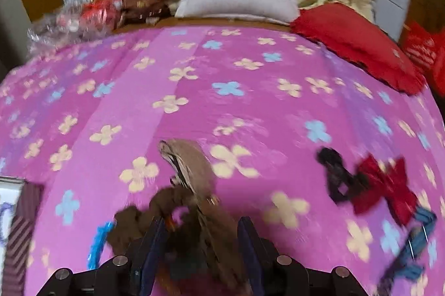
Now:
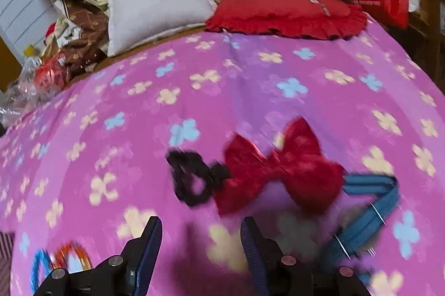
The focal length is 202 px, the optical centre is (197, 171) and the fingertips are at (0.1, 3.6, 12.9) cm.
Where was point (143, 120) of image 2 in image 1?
[269, 102]
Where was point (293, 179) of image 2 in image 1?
[396, 199]
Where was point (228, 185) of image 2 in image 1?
[365, 192]
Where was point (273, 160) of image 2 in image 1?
[387, 181]
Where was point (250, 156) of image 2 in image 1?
[378, 174]
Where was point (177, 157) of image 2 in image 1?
[332, 158]
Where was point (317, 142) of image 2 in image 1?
[406, 177]
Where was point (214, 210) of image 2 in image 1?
[350, 209]
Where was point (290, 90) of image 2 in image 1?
[382, 127]
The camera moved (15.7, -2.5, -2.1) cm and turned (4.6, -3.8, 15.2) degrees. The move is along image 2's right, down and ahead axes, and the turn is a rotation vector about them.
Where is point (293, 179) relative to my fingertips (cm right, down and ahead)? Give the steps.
Match in image 1: (396, 199)
Lens distortion: too large to triangulate
Depth ≈ 14.3 cm
Right of the camera ≈ 7.4 cm
Down from the camera ≈ 0.7 cm
From the fingertips = (right, down, depth) − fingertips = (7.4, 0.7, 14.3) − (0.1, 3.6, 12.9) = (7.3, -2.9, 1.4) cm
Between the fingers? no
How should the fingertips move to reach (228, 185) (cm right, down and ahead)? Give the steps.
Match in image 1: (365, 192)
Lens distortion: too large to triangulate
Depth ≈ 16.0 cm
Right of the camera = (x − centre x) × depth / focal length = (228 − 197) × 16.0 / 202 = 2.5 cm
Down from the camera = (y − centre y) × depth / focal length = (185 − 171) × 16.0 / 202 = 1.1 cm
From the fingertips = (right, down, depth) − fingertips = (2.5, 1.1, 16.0) − (0.1, 3.6, 12.9) = (2.4, -2.5, 3.1) cm
Between the fingers? no
